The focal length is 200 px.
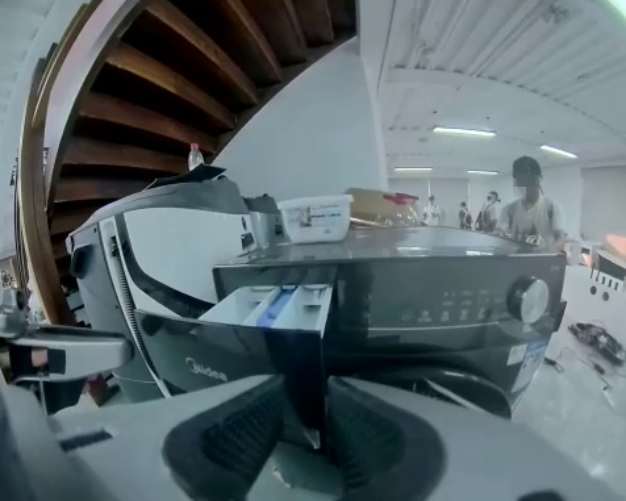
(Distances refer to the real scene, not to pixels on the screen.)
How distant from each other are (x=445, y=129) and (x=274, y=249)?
3.725 metres

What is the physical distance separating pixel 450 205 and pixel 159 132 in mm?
5312

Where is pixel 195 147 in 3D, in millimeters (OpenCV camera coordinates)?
(-483, -445, 731)

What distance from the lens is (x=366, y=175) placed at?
153.0 centimetres

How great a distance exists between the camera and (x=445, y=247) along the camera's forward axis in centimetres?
26.2

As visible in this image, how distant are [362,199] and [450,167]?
160.25 inches

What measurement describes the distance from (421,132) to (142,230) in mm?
4151

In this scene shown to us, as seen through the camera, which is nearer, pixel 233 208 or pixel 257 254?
pixel 257 254

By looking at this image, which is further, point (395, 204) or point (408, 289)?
point (395, 204)

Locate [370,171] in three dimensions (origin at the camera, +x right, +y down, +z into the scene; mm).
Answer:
(449, -632, 1525)

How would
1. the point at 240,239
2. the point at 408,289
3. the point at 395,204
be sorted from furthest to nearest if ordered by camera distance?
the point at 395,204 → the point at 240,239 → the point at 408,289

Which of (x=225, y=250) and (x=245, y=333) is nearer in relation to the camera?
(x=245, y=333)

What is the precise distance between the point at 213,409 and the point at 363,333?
22.2cm

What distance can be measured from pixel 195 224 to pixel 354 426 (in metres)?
0.544

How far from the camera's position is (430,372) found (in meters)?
0.212

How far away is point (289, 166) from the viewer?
1.538m

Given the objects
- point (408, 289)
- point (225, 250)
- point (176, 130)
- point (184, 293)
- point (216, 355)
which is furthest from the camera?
point (176, 130)

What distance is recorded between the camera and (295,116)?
1454 millimetres

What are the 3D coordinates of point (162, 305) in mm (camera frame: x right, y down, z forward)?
(-414, 139, 448)

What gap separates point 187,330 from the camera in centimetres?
11.6

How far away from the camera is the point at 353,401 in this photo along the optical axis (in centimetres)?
7.1

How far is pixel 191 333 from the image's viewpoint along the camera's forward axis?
0.115m

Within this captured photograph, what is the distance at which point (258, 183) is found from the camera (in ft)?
5.167
